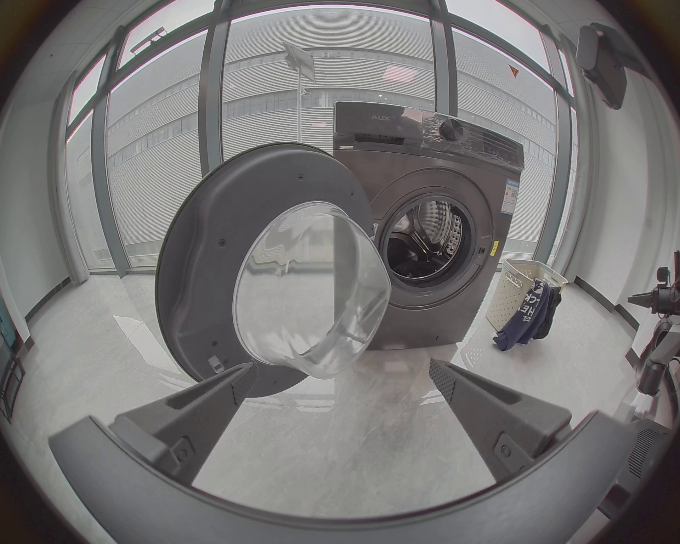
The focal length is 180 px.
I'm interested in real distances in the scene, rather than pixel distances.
| point (417, 135) distance from point (209, 346) | 56.5 cm |
| point (209, 346) camera range | 18.2 cm |
| more distant of point (217, 224) / point (312, 187) | point (312, 187) |
| point (278, 416) z distance from camera | 48.4 cm |
| farther object (point (417, 135) | point (459, 234)) | point (459, 234) |
| point (291, 420) z distance from camera | 47.4 cm |
| point (278, 416) distance from point (459, 234) | 86.8 cm |
| estimated 3D distance, point (312, 187) to point (291, 420) | 64.5 cm |
